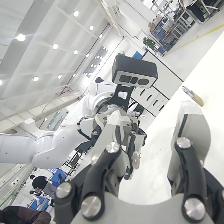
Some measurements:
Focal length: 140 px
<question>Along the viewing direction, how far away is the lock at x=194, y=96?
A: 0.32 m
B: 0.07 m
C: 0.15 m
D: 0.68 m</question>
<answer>A</answer>
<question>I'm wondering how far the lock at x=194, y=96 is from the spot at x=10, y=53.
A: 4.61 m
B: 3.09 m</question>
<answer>A</answer>
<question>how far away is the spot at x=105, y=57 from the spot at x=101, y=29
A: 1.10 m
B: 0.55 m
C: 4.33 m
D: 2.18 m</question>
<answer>A</answer>
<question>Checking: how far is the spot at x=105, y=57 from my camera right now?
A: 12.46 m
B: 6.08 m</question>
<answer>B</answer>
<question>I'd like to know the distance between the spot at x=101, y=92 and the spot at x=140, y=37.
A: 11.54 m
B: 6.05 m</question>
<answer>B</answer>
